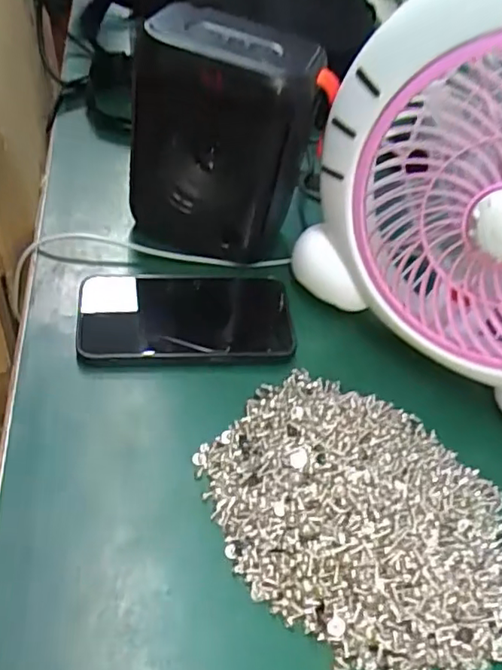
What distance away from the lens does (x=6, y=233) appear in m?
0.405

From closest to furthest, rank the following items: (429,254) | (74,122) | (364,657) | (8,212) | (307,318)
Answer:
(364,657), (429,254), (8,212), (307,318), (74,122)

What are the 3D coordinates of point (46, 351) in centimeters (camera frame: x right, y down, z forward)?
(-13.1, 1.1, 36.9)

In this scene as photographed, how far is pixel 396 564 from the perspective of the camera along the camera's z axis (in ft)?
1.027

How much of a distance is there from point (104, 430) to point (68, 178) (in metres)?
0.255

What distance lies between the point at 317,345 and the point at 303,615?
216mm

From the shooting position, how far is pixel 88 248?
1.387 ft

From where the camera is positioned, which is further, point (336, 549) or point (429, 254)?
point (429, 254)

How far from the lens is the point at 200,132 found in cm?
38.5

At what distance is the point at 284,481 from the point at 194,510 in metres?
0.054

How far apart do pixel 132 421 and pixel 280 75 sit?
22.2cm

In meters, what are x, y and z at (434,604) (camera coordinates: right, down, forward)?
(0.095, 0.139, 0.306)

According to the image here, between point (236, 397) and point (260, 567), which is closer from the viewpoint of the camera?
point (260, 567)

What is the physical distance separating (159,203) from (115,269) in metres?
0.057

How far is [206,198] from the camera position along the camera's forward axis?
425 mm

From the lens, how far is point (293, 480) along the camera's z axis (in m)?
0.332

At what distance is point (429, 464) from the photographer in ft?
1.199

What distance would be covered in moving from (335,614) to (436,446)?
13.1cm

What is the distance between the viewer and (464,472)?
1.207 feet

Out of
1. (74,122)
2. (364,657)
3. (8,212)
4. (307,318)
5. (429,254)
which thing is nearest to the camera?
(364,657)

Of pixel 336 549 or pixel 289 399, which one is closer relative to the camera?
pixel 336 549

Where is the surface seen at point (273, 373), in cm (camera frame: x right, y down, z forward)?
(1.5, 2.5, 39.3)

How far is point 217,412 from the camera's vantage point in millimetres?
369
